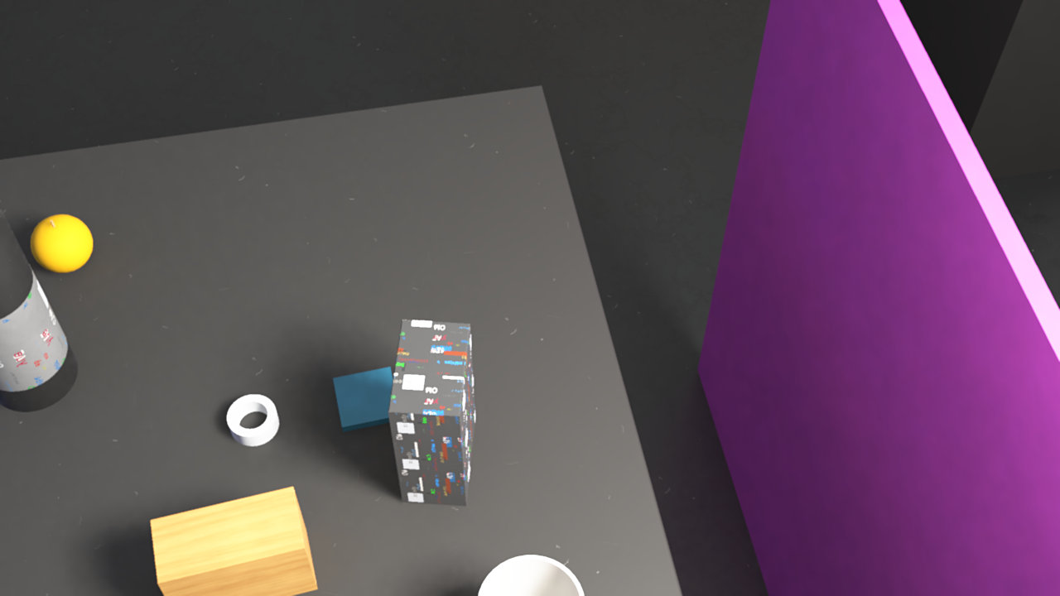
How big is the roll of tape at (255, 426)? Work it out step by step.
Real span ≈ 5.3 cm
Edges: (245, 396), (261, 444)
Span in pixels = √((261 − 245)² + (444 − 396)²) = 51 px
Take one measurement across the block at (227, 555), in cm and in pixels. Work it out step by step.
Real span ≈ 13.1 cm
Edges: (157, 572), (307, 537)
Span in pixels = √((307 − 157)² + (572 − 537)²) = 154 px
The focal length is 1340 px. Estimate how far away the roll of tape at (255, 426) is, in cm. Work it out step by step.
Distance from the camera = focal length × real span / span in pixels = 1340 × 5.3 / 51 = 139.3 cm
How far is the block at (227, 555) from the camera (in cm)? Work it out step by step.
Distance from the camera = focal length × real span / span in pixels = 1340 × 13.1 / 154 = 114.0 cm
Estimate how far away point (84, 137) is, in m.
2.554
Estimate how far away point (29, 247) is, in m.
1.466
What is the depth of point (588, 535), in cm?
126.9
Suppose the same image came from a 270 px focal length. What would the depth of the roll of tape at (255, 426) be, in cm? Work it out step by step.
Distance from the camera = focal length × real span / span in pixels = 270 × 5.3 / 51 = 28.1 cm
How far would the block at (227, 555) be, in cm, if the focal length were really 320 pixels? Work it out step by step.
Distance from the camera = focal length × real span / span in pixels = 320 × 13.1 / 154 = 27.2 cm
